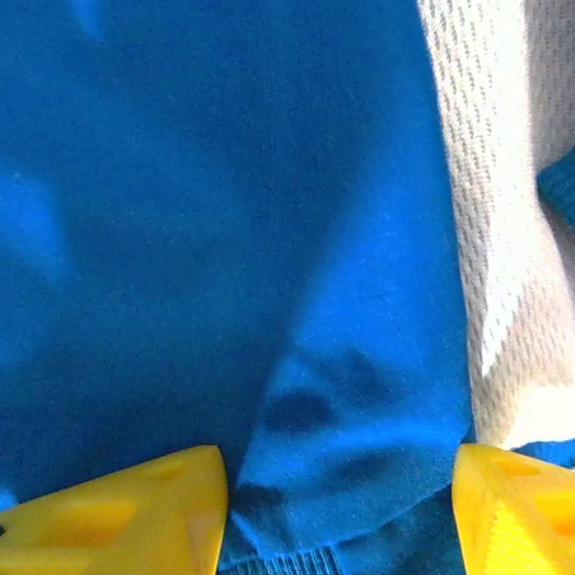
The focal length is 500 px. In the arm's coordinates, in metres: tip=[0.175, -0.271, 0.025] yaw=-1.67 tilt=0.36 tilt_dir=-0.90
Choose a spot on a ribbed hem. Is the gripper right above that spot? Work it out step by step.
Ribbed hem: pixel (311, 570)
Spot straight below the gripper: (336, 465)
Error right in the image ≈ -0.005 m
Error up in the image ≈ -0.024 m
Image right, in the arm's axes = (cos(yaw), sin(yaw)) = (cos(-1.67), sin(-1.67)) = (-0.099, -0.995)
Image up, in the arm's axes = (-sin(yaw), cos(yaw)) = (0.995, -0.099)
Move = error right × image right + error up × image up = -0.005 × (-0.099, -0.995) + (-0.024) × (0.995, -0.099) = (-0.023, 0.007) m
New position = tip + move = (0.175, -0.271) + (-0.023, 0.007) = (0.152, -0.264) m
Length of the move = √((-0.023)² + 0.007²) = 0.024 m
Lined up (within 0.02 m)? 0.024 ≥ 0.02, so no
